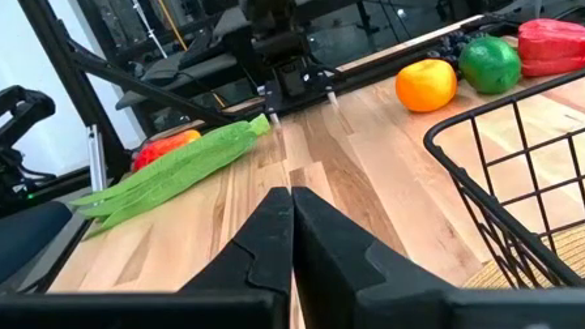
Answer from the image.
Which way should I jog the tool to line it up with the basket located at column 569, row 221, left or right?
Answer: right
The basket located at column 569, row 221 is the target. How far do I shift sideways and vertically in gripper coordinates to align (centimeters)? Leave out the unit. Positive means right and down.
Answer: 23, 12
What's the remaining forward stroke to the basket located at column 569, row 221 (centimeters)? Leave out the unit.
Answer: 17
